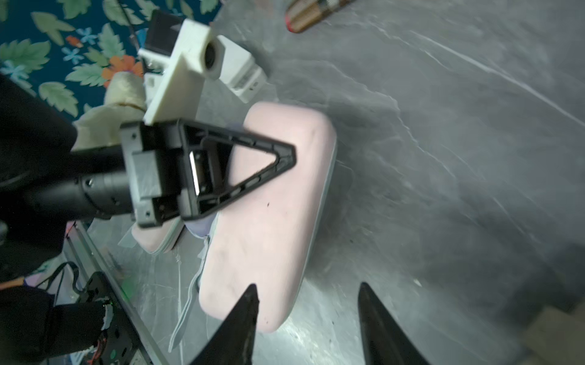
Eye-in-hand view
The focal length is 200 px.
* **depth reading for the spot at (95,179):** 14.7 centimetres.
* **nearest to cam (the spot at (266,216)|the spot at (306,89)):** The spot at (266,216).
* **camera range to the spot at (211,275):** 16.7 centimetres.
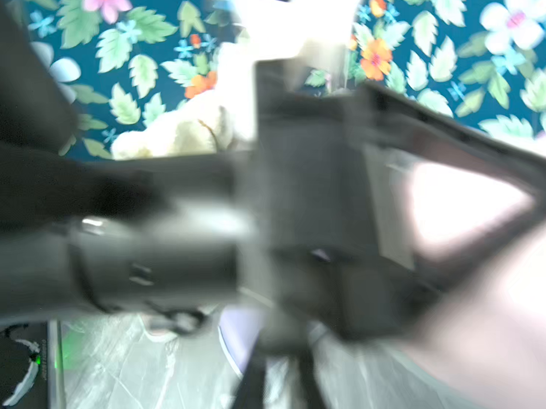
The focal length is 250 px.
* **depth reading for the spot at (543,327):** 6.2 centimetres.
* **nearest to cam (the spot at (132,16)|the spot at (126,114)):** The spot at (132,16).
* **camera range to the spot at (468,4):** 41.7 centimetres.
